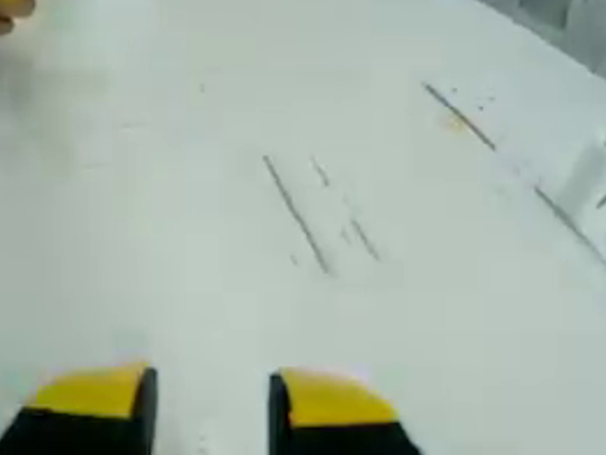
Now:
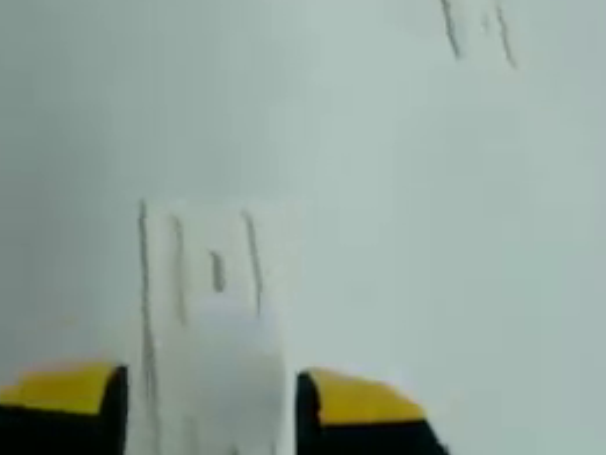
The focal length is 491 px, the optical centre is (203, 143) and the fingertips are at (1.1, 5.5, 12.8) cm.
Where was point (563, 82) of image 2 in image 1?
[425, 256]
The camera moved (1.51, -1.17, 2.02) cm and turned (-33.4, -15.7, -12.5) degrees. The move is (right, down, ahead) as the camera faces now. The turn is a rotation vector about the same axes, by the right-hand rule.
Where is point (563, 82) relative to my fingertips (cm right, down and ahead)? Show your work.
Same point in image 1: (425, 256)
Lens distortion: too large to triangulate
Depth by eye ≈ 18.6 cm
Right of the camera ≈ 17.0 cm
Down from the camera ≈ -2.9 cm
Offset = (right, down, depth) - fingertips = (17.0, -2.9, 18.6) - (1.1, 5.5, 12.8) = (15.9, -8.4, 5.8) cm
Between the fingers? no
